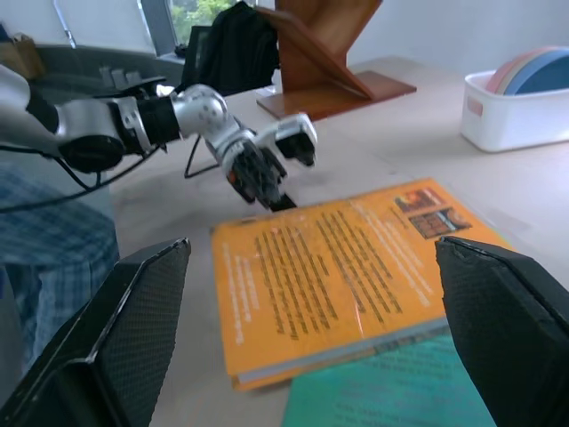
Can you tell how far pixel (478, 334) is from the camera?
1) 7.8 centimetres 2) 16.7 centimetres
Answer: 1
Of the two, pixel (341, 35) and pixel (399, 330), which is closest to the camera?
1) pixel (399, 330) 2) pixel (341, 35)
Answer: 1
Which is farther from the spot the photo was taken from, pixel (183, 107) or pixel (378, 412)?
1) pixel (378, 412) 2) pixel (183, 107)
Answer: 2
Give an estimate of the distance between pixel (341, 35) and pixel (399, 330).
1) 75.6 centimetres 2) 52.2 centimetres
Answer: 2
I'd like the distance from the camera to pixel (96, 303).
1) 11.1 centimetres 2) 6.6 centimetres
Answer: 2
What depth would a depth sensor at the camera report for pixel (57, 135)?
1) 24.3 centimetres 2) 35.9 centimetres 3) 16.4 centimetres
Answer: 2
